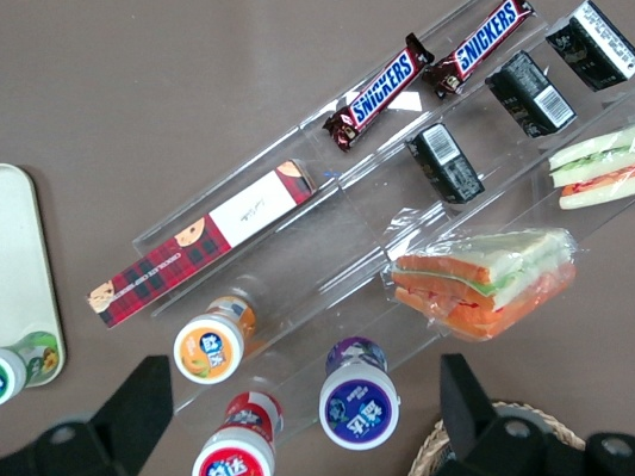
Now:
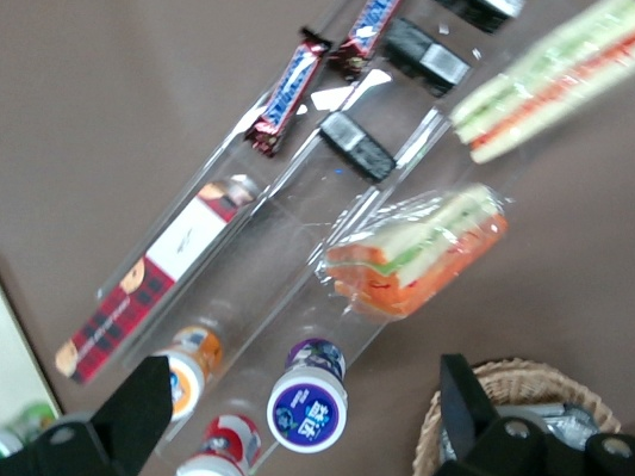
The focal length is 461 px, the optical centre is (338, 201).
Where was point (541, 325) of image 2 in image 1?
[557, 378]
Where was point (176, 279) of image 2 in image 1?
[233, 246]
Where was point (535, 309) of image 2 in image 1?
[555, 361]
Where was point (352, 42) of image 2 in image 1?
[454, 61]
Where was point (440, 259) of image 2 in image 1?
[524, 292]
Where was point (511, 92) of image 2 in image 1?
[624, 151]
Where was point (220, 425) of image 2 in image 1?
[251, 400]
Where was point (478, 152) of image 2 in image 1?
[568, 198]
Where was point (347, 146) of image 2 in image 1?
[442, 160]
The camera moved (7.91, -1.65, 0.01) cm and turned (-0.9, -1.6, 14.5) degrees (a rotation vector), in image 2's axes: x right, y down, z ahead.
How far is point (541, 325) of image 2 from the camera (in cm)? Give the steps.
In image 1: (557, 378)
Lens distortion: small
Corrected for the turn = (557, 378) rotated by (0.9, 1.6, -14.5) degrees = (609, 310)
Parallax in x = 609 − 541 = 68 px
Pixels from centre = 609 − 338 = 271 px
Depth = (focal length × move right − pixels from centre × move ahead) / parallax = (461 × 7.91 − 271 × 0.01) / 68 = (3646.51 − 2.71) / 68 = 3643.8 / 68 = 53.6 cm
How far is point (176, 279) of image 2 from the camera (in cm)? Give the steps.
In image 1: (233, 246)
Lens distortion: small
Corrected for the turn = (233, 246) rotated by (0.9, 1.6, -14.5) degrees = (260, 262)
Parallax in x = 260 − 176 = 84 px
Pixels from centre = 260 − 338 = -78 px
Depth = (focal length × move right − pixels from centre × move ahead) / parallax = (461 × 7.91 − (-78) × 0.01) / 84 = (3646.51 − (-0.78)) / 84 = 3647.29 / 84 = 43.4 cm
